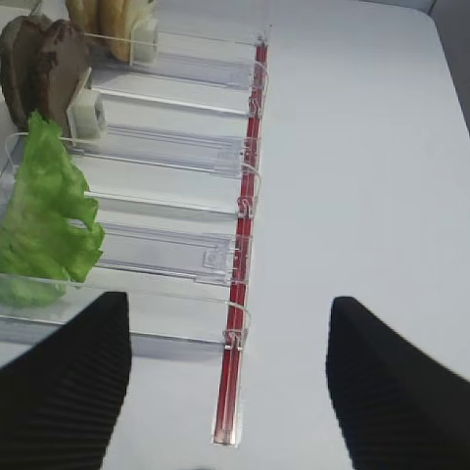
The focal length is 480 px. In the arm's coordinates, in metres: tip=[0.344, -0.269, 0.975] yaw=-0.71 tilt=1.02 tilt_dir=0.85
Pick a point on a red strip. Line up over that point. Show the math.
Red strip: at (231, 359)
Where the gripper would land: (226, 459)
Gap right in the image ~ 0.002 m
Gap up in the image ~ 0.054 m
Image right, in the arm's axes = (cos(yaw), sin(yaw)) = (cos(-0.71), sin(-0.71)) = (0.758, -0.652)
Image up, in the arm's axes = (-sin(yaw), cos(yaw)) = (0.652, 0.758)
Move = gap right * image right + gap up * image up = 0.002 * (0.758, -0.652) + 0.054 * (0.652, 0.758) = (0.037, 0.040) m
Goal = tip + move = (0.344, -0.269) + (0.037, 0.040) = (0.381, -0.229) m
Length of the move = sqrt(0.037**2 + 0.040**2) = 0.054 m
Already lined up (within 0.02 m)? 0.054 >= 0.02, so no
